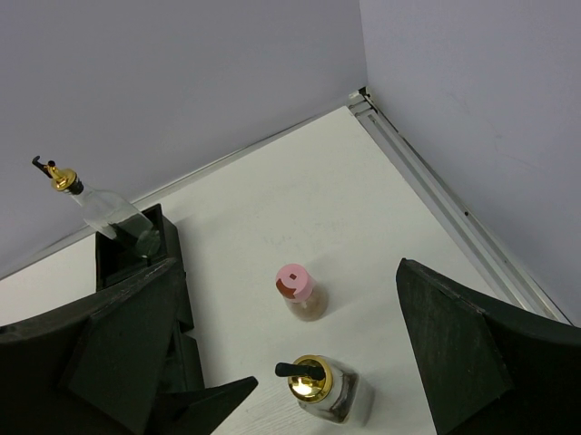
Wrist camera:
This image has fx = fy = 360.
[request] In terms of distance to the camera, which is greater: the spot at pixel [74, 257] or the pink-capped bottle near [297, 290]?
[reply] spot at pixel [74, 257]
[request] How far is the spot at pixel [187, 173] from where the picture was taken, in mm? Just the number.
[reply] 816
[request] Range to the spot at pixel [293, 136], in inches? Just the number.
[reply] 30.5
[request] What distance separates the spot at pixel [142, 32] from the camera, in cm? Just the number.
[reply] 56.0
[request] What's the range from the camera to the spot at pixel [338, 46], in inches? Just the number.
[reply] 27.7
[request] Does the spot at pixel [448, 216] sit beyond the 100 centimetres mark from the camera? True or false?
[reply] false
